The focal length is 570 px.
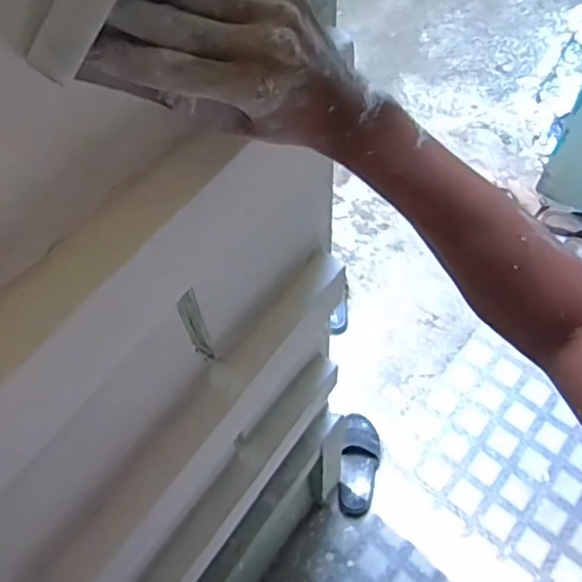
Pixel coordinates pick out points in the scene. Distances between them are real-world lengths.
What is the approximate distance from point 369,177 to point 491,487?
1.429m

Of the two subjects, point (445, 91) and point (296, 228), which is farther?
point (445, 91)

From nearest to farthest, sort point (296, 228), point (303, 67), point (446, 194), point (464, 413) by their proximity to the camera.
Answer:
point (303, 67), point (446, 194), point (296, 228), point (464, 413)

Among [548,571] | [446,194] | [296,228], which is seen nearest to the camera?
[446,194]

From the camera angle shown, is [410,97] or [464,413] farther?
[410,97]

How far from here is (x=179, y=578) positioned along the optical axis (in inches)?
30.11

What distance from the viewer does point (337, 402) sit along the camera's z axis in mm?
1707

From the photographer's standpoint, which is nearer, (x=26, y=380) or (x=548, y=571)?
(x=26, y=380)

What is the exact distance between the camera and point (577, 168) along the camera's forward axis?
195.1 centimetres

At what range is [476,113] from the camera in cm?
241.4

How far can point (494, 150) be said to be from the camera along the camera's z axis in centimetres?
230.1

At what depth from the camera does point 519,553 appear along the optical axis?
4.748ft

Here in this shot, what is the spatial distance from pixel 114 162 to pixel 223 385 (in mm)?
307

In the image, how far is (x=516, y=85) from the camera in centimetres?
249.4

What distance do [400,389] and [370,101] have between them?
1487 millimetres

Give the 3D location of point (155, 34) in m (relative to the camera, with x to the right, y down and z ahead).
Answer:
(-0.064, -0.122, 0.269)

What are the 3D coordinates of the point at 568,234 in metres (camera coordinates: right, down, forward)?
(0.955, -0.193, 1.952)

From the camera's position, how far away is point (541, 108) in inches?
95.58

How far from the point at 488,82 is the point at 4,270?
2.612 meters

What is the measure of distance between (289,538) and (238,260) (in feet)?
3.637

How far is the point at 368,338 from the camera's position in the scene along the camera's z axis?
72.93 inches

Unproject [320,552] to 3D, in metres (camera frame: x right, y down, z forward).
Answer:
(0.074, 0.672, 1.456)

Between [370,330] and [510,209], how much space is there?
4.958 ft
